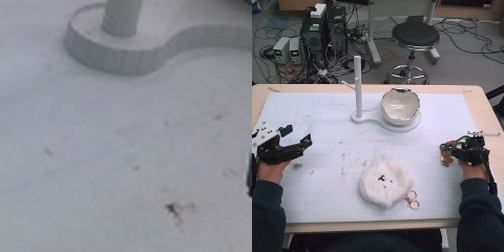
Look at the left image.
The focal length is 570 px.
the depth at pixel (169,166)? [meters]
0.259 m.
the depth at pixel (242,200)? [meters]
0.252 m.
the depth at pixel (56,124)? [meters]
0.265 m.
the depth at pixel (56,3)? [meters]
0.367 m.
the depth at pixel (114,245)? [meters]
0.215 m.
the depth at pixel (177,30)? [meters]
0.338 m.
